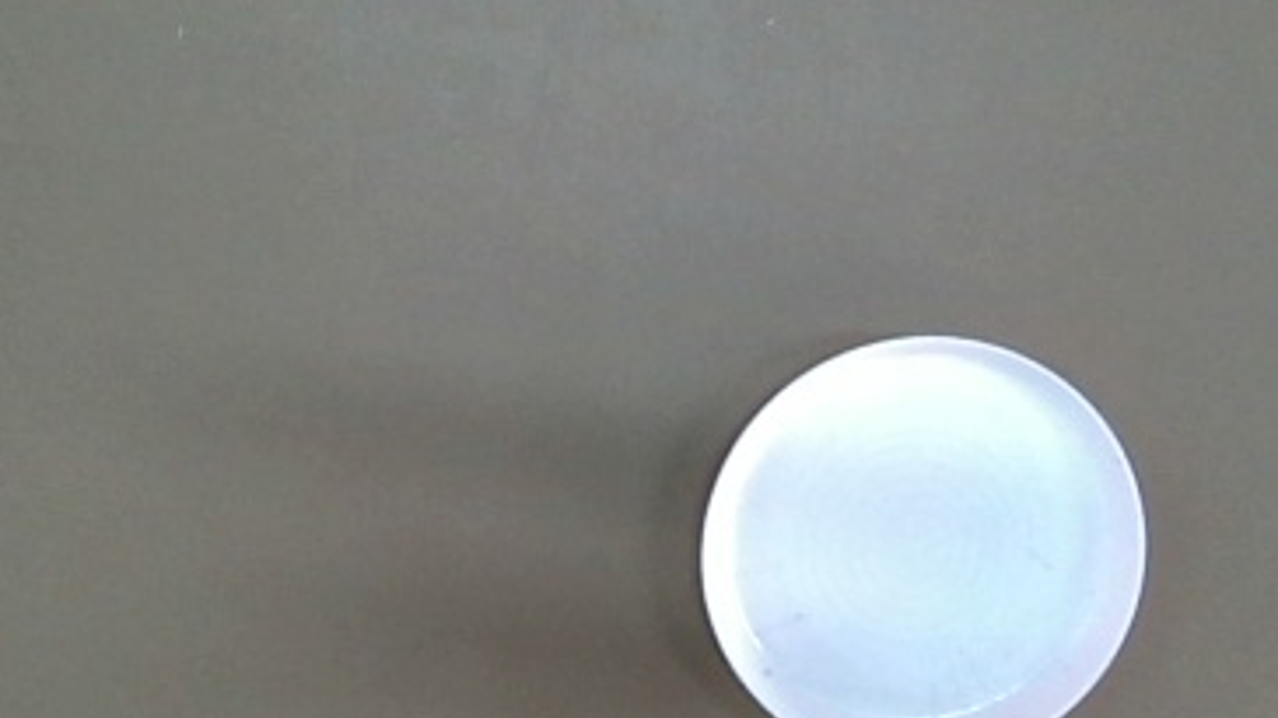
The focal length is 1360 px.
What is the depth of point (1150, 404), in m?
0.574
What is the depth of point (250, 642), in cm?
59.3
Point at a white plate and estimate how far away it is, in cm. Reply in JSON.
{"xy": [926, 541], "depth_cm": 57.7}
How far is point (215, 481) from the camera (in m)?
0.584
